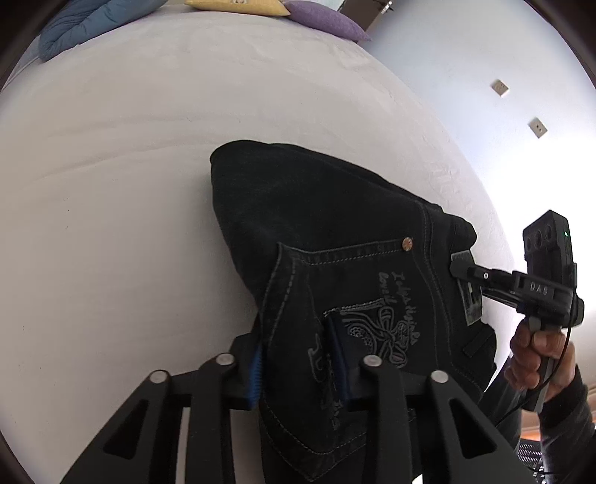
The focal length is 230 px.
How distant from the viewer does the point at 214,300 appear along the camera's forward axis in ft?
0.486

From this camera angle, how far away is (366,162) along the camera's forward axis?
27.7 cm

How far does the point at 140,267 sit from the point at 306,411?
0.450ft

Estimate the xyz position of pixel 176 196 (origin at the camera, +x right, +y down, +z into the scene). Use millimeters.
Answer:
(-98, -48, 164)

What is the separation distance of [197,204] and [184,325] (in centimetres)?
9.4

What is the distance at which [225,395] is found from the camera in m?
0.064

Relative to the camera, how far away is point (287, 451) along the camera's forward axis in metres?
0.081

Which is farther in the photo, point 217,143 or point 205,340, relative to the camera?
point 217,143

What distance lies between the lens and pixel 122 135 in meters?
0.163

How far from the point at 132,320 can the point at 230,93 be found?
0.944 feet

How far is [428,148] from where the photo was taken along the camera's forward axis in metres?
0.393

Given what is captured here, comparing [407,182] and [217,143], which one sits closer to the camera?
[217,143]

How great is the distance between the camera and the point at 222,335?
14.2 cm

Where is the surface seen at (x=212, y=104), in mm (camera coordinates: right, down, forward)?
(-103, -183, 225)

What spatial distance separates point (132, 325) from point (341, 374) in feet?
0.429

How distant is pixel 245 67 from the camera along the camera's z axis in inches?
11.06

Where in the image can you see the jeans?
(316,223)

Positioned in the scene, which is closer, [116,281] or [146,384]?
[146,384]
